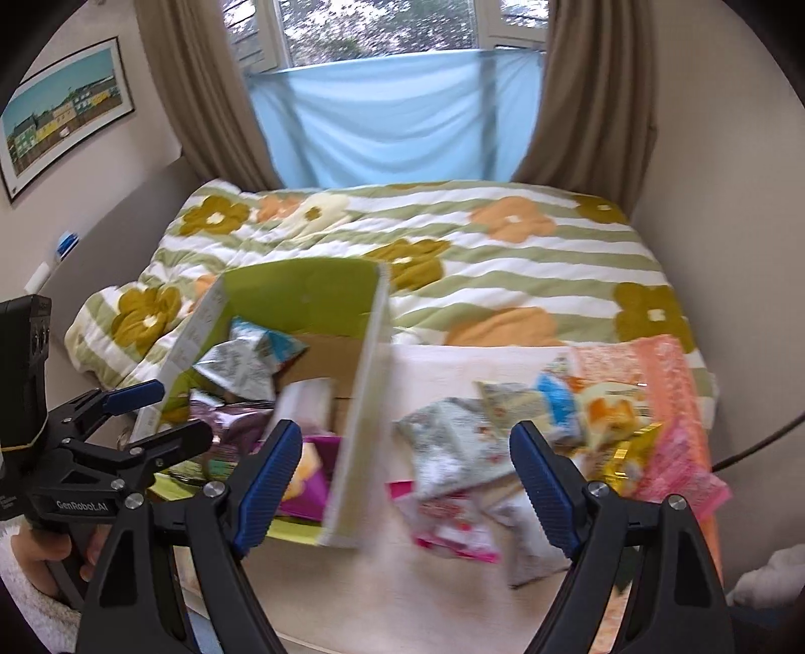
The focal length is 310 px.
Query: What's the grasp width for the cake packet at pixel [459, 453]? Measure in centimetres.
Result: 8.0 centimetres
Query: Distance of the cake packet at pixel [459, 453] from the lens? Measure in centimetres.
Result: 26.1 centimetres
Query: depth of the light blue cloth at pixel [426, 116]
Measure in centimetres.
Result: 107.5 centimetres
